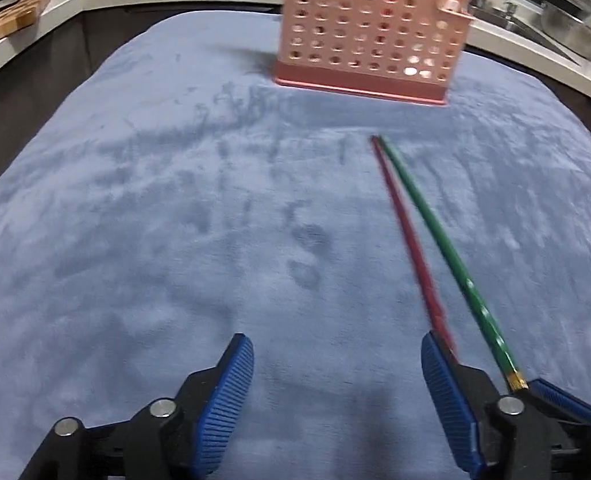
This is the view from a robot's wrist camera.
> Compare the depth of the point at [122, 178] and the point at [302, 289]; which is closer to the camera?
The point at [302, 289].
> whats closer to the camera the point at [107, 374] or the point at [144, 240]
The point at [107, 374].
> Distance of the point at [539, 205] from the lens? (in mm) Roughly is fine.
241mm.
> Judging by depth only, is the point at [227, 292] nearer to the viewer than the point at [559, 257]? Answer yes or no.
Yes.
